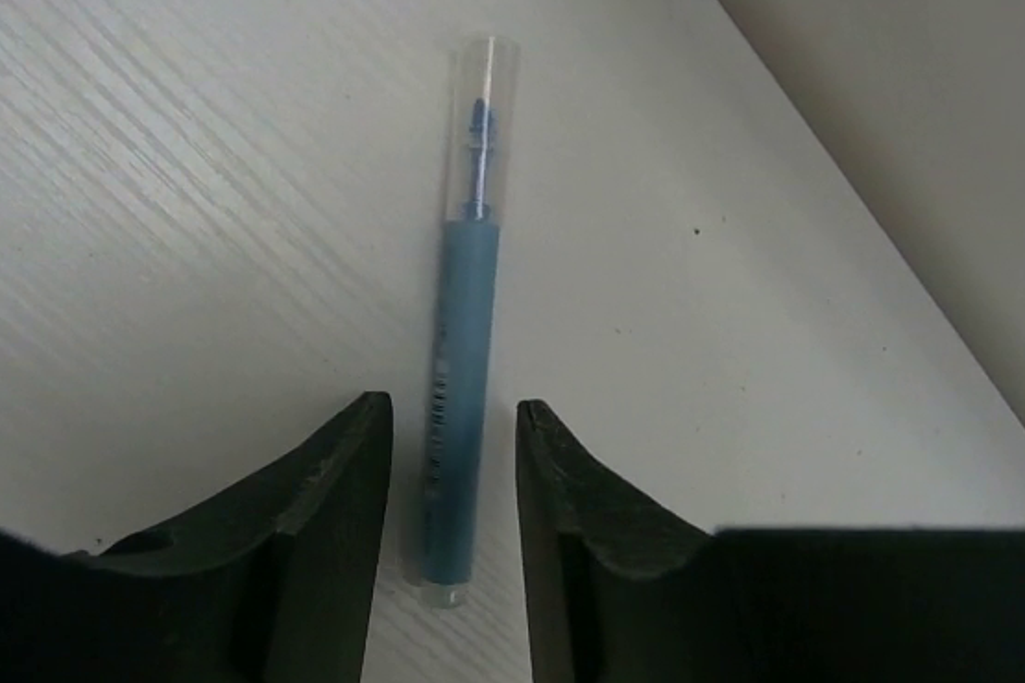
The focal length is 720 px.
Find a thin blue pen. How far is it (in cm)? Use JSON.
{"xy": [486, 69], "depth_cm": 15.0}
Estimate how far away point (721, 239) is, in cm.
17.5
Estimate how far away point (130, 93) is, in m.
0.12
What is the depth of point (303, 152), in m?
0.14
